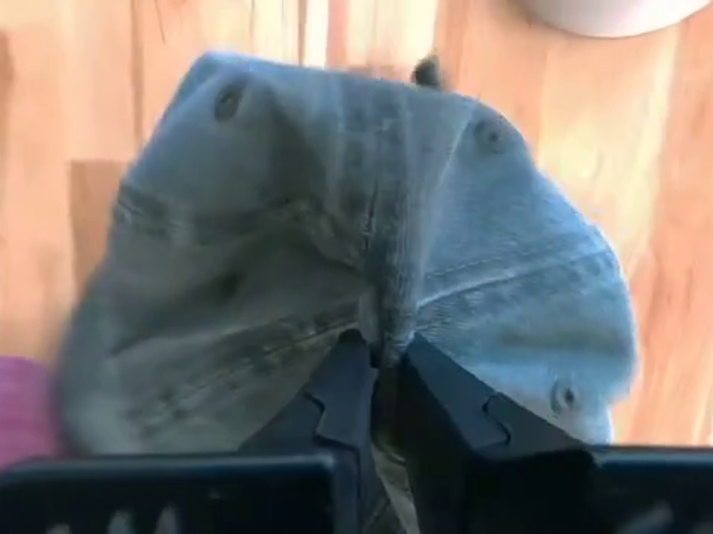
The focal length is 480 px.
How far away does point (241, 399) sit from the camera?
0.132m

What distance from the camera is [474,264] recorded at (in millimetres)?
121

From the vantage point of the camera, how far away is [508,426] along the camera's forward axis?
0.065 meters

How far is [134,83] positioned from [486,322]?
0.201 meters

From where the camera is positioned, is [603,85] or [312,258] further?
[603,85]

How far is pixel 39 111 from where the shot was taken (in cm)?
23.7

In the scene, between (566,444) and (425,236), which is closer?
(566,444)

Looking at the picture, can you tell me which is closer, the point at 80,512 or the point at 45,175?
the point at 80,512

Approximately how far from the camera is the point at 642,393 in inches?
7.86

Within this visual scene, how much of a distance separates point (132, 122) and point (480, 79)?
0.529 feet

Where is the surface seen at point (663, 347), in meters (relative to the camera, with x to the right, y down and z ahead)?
(0.124, 0.033, 0.196)

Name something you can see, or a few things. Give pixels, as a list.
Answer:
- dark green hat [363,254]

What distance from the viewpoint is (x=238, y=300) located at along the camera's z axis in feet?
0.442

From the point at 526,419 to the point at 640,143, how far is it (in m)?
0.163

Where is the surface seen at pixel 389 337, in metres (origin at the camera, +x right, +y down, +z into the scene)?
(0.007, 0.015, 0.104)

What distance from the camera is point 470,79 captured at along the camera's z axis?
19.6cm

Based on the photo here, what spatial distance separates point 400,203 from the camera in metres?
0.113

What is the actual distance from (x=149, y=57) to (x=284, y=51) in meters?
0.067
